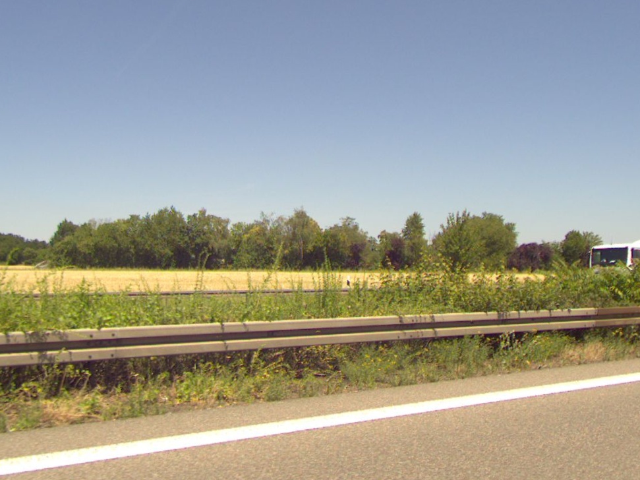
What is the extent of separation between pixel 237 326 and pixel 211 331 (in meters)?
0.29

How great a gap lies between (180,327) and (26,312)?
1.51m

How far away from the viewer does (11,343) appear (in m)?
5.58

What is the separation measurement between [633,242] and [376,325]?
33039 millimetres

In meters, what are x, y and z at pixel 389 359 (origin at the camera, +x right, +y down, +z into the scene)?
(0.84, 1.41, 8.14)

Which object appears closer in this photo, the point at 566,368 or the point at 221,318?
the point at 221,318

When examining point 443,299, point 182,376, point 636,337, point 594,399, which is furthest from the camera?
point 636,337

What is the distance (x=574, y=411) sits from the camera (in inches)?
253

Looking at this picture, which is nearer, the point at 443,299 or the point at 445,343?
the point at 445,343

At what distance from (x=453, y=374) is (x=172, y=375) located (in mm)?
3353

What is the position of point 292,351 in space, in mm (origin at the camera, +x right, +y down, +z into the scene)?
(-353, 1333, 8072)

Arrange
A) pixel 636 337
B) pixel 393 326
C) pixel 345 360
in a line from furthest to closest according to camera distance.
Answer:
pixel 636 337
pixel 393 326
pixel 345 360

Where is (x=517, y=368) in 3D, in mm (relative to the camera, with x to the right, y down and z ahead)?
(2520, 1605, 8794)

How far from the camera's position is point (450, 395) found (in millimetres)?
6850

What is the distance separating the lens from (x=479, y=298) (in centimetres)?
955

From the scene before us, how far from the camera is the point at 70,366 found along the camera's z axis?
19.4 ft

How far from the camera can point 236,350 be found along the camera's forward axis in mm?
7466

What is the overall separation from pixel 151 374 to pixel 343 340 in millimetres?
2992

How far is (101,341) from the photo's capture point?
20.1 feet

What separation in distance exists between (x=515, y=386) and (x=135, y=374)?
4.14m

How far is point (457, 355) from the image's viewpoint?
29.8ft

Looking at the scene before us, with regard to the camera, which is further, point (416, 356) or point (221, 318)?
point (416, 356)

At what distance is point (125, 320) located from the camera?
6.50 metres
